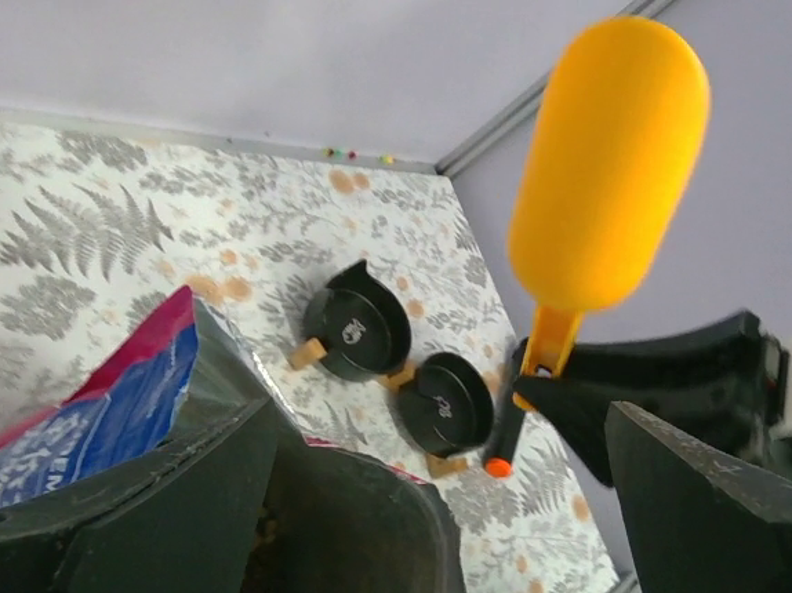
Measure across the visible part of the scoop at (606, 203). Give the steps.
Real size ≈ 5.5 cm
Edge pixels: (524, 176), (666, 224)
Size in pixels = √((666 − 524)² + (224 − 176)²) = 150 px
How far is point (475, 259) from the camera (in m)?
0.98
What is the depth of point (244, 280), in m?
0.65
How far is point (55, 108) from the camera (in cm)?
56.9
